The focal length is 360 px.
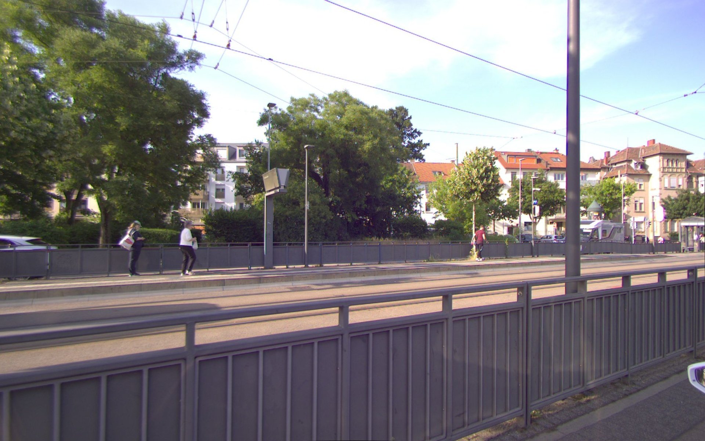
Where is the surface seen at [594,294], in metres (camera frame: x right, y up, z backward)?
(4.75, -1.36, -7.17)

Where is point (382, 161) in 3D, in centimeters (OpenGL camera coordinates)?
(179, 396, -2409)

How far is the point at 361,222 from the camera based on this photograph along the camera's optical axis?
31.1 meters

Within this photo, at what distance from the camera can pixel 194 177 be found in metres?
40.1

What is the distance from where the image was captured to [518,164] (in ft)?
213

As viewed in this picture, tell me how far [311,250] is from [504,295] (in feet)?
25.7

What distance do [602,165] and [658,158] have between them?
867 centimetres

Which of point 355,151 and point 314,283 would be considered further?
point 355,151

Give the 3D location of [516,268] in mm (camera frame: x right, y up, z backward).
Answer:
(7018, -1872, -15716)

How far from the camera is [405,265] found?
1334cm

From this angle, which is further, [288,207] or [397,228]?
[397,228]

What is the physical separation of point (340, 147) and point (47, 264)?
15.9 metres

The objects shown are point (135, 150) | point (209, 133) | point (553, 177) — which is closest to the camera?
point (135, 150)

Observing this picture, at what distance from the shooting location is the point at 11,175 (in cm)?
2472

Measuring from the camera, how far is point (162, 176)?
19.8 m

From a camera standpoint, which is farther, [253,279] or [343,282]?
[343,282]

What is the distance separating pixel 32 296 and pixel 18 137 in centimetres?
398

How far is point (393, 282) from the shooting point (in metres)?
11.1

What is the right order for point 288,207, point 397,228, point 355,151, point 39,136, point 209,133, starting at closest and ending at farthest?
1. point 39,136
2. point 209,133
3. point 288,207
4. point 355,151
5. point 397,228

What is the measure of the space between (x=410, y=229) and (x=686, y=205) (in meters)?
54.2

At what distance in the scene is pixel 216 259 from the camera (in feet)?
41.4

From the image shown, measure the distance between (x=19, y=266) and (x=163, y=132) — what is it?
8.46 metres

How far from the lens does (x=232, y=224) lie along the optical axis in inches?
870
